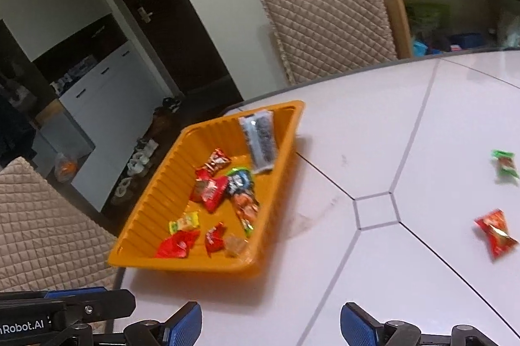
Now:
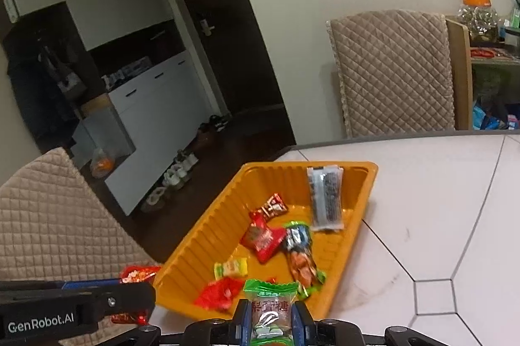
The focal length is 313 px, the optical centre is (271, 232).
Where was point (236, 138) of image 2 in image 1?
[191, 116]
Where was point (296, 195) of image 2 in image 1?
[236, 146]
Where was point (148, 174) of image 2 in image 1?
[112, 168]
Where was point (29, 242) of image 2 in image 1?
[7, 253]
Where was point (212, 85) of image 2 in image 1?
[160, 70]
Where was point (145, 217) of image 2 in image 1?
[117, 209]
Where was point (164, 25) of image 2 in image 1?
[103, 20]
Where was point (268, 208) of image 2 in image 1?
[211, 163]
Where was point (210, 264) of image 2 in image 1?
[165, 224]
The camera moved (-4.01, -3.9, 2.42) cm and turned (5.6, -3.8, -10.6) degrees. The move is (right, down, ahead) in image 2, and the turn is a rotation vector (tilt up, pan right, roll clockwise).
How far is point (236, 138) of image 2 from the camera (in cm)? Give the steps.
Match in image 1: (191, 116)
Lens distortion: too large to triangulate
Depth by eye: about 272.5 cm
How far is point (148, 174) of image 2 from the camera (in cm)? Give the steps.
Match in image 1: (112, 168)
Lens distortion: too large to triangulate
Depth by eye: about 226.5 cm
